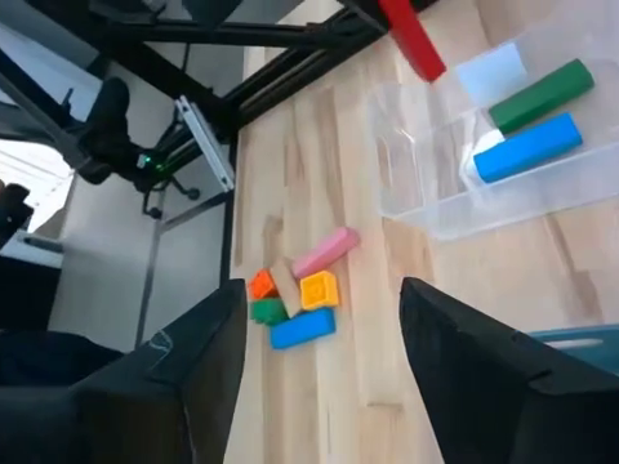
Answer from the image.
[request] In the gripper's frame, what is the left/right and up/down move toward the green bar at pixel column 569, row 81? (in centimeters) Round it.
[reply] 21 right, 5 up
[request] From the wrist cam's point of view, where is the blue bar at pixel column 548, row 139 relative to the gripper's aim, horizontally and vertically? (in centimeters) Round it.
[reply] 19 right, 1 up
[request] Estimate the straight-line distance from the gripper tips to the orange block at pixel column 319, row 285. (in centimeters) Round it. Number only.
[reply] 32
[request] How much further along its pointing direction must the tool tip go to reach the level of the green bar at pixel column 569, row 81? (in centimeters) Round it. Number only.
[reply] 25
[request] Distance from the jaw tips to the blue bar at pixel column 548, row 139 along the approach axis? (in centimeters) Round it. Number only.
[reply] 23
